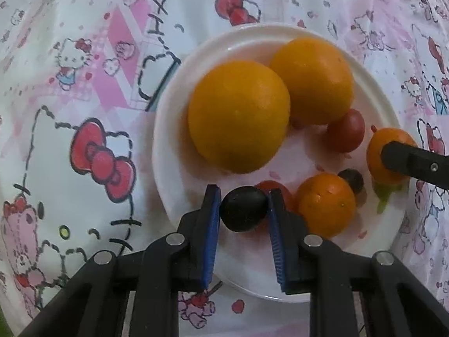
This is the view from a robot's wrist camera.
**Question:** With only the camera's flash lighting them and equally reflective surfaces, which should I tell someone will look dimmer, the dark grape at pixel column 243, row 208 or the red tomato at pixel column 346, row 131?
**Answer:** the red tomato

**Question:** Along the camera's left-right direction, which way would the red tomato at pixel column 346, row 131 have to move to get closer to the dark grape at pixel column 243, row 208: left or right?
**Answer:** left

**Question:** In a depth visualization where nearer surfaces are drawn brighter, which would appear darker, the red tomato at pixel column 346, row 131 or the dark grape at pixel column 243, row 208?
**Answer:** the red tomato

